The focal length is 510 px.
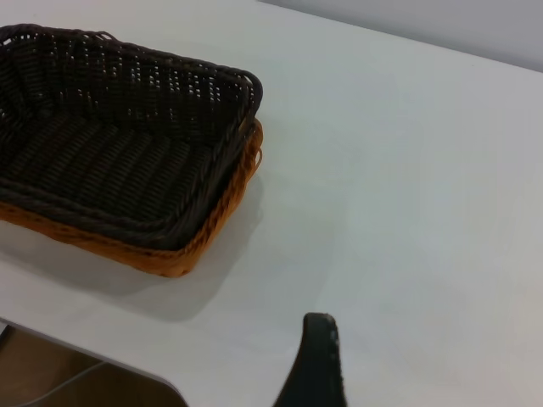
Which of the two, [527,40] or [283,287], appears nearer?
[283,287]

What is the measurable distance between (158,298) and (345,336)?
0.186 m

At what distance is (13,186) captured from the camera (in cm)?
46.4

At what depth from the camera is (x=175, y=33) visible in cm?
74.1

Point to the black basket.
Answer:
[111, 153]

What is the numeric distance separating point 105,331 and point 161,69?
0.887 feet

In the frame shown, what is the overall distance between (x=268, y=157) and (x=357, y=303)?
0.207m

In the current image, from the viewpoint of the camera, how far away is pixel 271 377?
46.8 centimetres

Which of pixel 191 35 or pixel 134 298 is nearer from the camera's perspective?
pixel 134 298

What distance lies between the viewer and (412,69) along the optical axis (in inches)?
28.02

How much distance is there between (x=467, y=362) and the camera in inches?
18.95

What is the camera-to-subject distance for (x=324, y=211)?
57.4 cm

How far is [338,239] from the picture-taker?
1.815 ft

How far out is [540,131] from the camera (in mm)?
655

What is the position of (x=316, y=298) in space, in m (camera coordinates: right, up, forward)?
(0.049, -0.090, 0.514)

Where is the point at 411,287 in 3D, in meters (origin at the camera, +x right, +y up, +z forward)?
(0.146, -0.080, 0.524)

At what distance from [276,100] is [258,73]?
0.057 meters
